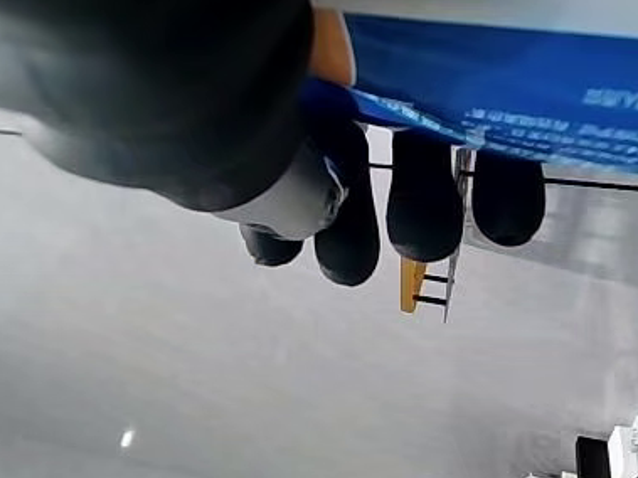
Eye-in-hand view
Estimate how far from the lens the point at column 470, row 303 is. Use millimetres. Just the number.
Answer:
677
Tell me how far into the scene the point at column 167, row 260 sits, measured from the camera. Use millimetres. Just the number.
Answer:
805
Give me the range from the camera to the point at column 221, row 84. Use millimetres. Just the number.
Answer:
69
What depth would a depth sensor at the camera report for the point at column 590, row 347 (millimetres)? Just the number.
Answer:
646
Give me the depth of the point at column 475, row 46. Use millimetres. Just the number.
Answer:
76
